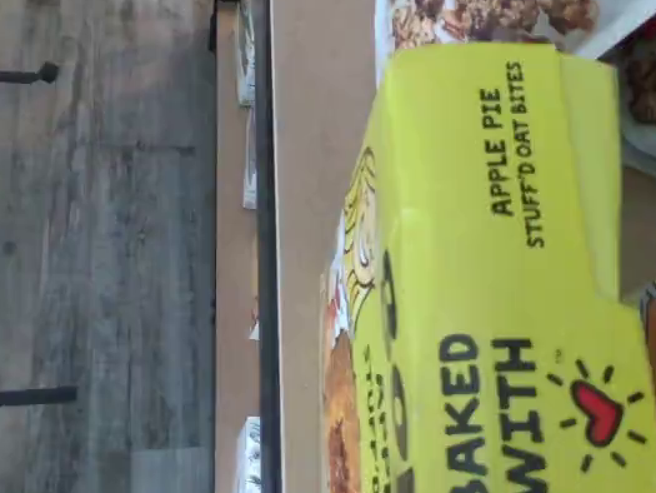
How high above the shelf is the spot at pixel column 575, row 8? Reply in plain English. It's 108 mm up.
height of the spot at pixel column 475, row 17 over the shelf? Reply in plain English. Its height is 79 mm.
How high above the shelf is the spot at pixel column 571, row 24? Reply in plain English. Its height is 104 mm.
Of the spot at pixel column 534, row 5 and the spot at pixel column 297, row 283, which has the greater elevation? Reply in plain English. The spot at pixel column 534, row 5 is higher.
